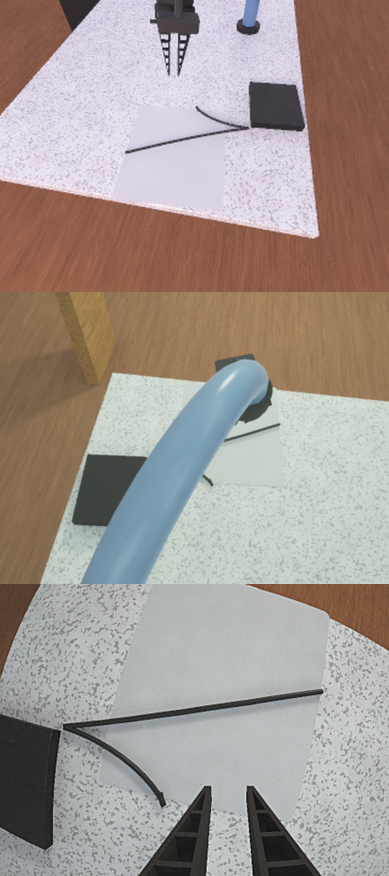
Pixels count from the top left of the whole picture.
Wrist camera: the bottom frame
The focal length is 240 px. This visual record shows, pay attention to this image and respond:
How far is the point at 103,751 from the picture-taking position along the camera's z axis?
11.27 inches

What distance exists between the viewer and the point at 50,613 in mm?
295

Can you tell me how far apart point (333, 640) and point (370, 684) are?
0.084 metres

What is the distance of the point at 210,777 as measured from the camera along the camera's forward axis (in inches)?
10.99

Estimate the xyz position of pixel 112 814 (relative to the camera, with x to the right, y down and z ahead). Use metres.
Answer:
(-0.107, 0.105, 0.284)

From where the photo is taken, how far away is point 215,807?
0.912ft

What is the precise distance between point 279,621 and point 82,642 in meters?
0.260

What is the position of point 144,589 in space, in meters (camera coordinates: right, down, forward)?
(-0.073, -0.191, 0.290)

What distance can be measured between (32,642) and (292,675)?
373 mm

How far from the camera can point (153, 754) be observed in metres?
0.282

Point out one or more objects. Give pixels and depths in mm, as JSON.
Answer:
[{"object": "box", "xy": [19, 777], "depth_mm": 267}]

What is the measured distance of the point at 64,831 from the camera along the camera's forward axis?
286mm

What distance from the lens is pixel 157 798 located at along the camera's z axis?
275 millimetres

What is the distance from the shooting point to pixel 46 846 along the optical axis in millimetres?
267
